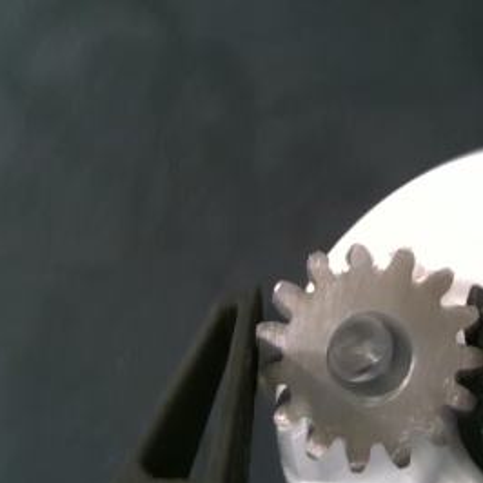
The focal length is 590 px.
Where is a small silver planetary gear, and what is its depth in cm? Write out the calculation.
Location: (367, 354)
Edges: (263, 370), (466, 345)
Span in the image = √((466 − 263)² + (370 − 345)²) = 205 px
Real span ≈ 3.8 cm
Depth = focal length × real span / span in the image = 590 × 3.8 / 205 = 10.9 cm
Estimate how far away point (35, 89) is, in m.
0.16
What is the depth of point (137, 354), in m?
0.17
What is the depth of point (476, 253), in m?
0.15
